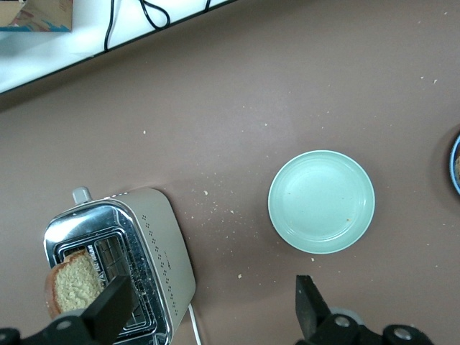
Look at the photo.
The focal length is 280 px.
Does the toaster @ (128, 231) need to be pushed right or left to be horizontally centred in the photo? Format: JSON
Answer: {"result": "right"}
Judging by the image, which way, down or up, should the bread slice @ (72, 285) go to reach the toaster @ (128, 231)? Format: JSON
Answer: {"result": "up"}
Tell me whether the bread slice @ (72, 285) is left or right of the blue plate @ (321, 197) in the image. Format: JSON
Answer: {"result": "left"}
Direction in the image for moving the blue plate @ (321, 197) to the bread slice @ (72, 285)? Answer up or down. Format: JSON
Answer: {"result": "down"}
